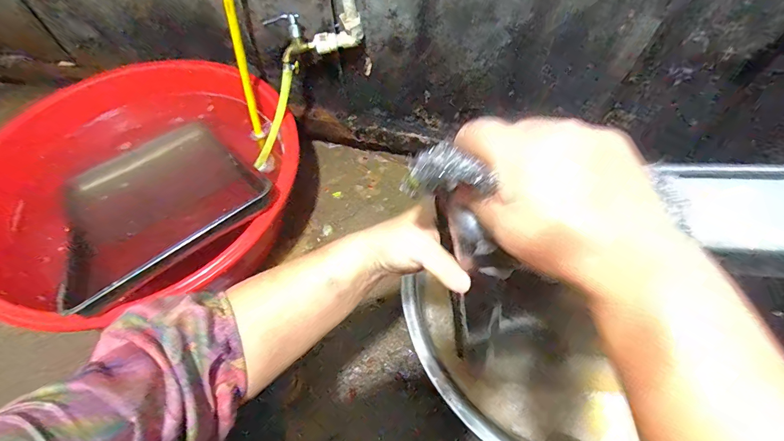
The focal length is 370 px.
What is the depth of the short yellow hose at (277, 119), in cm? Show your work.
Endpoints: (291, 64), (260, 171)
Physical size ≈ 26.5 cm
Size in pixels = √((291 − 260)² + (171 − 64)²) = 111 px
Depth = focal length × physical size ÷ size in pixels = 370 × 26.5 ÷ 111 = 88.3 cm
